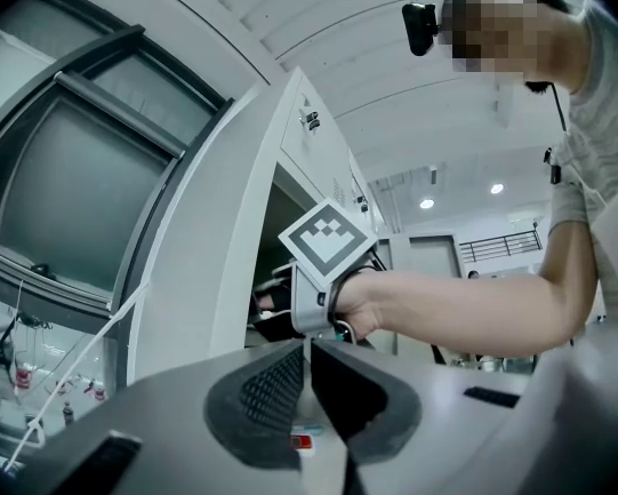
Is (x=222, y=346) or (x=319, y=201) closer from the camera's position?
(x=222, y=346)

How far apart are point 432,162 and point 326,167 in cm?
158.6

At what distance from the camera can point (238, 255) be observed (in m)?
0.14

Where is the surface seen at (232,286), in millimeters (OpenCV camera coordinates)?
(-62, 31, 130)

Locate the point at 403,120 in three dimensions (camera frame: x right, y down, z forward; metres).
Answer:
(0.833, -1.128, 1.231)

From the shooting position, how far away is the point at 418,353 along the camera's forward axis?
0.846 feet

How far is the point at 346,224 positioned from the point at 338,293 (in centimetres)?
6.4

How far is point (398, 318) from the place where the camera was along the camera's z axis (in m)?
0.14

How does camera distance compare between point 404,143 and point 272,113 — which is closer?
point 272,113

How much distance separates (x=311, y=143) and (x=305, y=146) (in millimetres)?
38

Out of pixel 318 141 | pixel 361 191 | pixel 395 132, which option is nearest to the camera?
pixel 318 141

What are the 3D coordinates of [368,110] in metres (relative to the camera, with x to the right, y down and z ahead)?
(0.511, -1.189, 1.238)

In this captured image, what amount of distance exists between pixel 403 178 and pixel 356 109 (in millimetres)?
3396

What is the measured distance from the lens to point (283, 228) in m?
0.38

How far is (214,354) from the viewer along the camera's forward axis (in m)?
0.10

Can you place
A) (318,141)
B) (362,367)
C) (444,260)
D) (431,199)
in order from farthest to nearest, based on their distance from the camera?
(431,199), (318,141), (444,260), (362,367)

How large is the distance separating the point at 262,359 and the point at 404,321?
12.5cm

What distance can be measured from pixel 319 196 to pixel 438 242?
27.0cm

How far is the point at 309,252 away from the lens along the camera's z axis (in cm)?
15.5

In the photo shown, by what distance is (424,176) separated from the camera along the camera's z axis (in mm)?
3749

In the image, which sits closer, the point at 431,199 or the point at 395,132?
the point at 395,132

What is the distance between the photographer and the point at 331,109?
1.28 metres

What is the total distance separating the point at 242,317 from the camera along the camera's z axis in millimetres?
130
